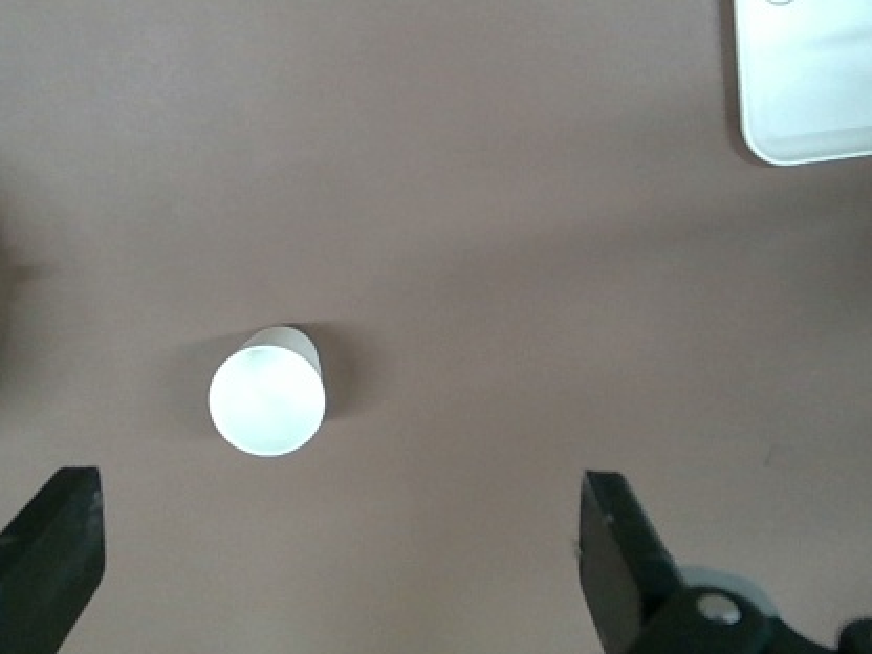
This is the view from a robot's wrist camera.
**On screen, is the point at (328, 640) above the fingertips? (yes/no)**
no

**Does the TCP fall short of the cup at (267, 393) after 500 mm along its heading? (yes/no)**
no

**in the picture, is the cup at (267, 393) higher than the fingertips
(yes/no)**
yes

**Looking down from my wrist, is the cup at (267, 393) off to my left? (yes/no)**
yes

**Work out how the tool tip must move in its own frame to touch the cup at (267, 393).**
left 72 mm / down 90 mm / forward 359 mm

